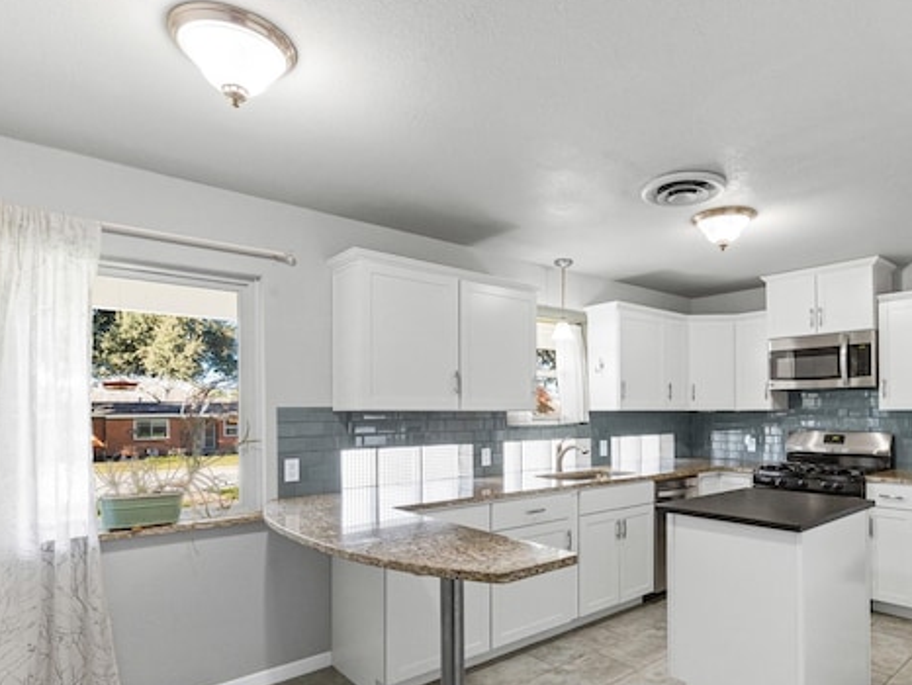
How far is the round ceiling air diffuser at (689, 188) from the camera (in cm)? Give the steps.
Opposite edges: (643, 188), (725, 188)
True size: about 37.9 cm
Size in the image = 725 - 643 = 82 px
Focal length: about 590 px
Depth = focal length * true size / size in the image = 590 * 37.9 / 82 = 272.7 cm
